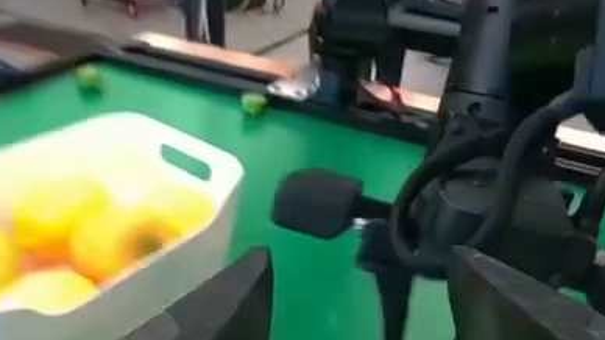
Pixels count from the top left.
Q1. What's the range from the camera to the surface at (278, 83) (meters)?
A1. 0.726m.

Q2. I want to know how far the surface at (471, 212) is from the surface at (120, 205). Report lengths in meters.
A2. 0.258m.

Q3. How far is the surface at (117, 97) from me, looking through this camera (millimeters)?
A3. 650mm.

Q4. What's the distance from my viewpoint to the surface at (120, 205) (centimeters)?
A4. 36.0cm.

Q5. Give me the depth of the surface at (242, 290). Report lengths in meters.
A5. 0.083m.

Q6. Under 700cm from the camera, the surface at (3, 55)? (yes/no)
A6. Yes.

